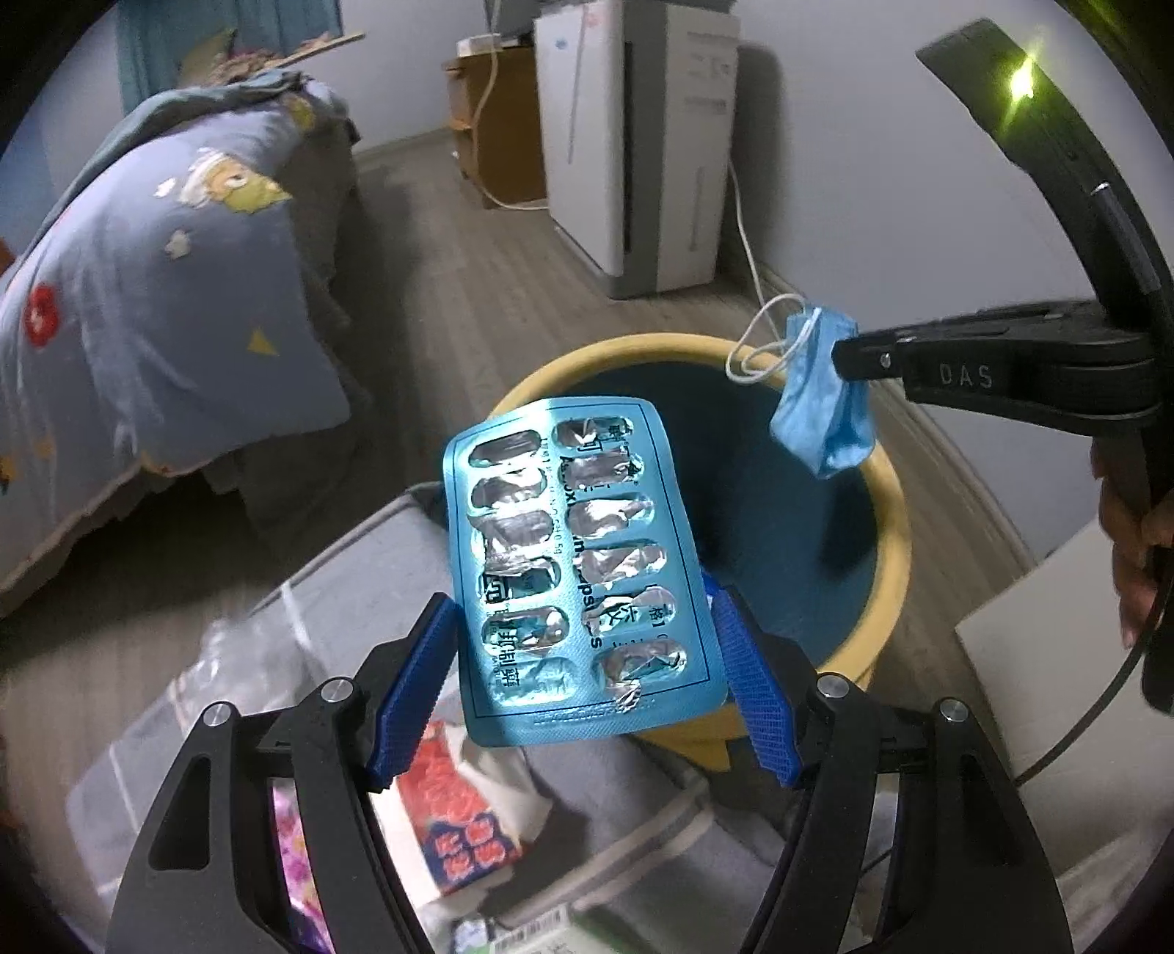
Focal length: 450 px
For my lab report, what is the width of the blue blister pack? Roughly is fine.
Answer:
64 millimeters
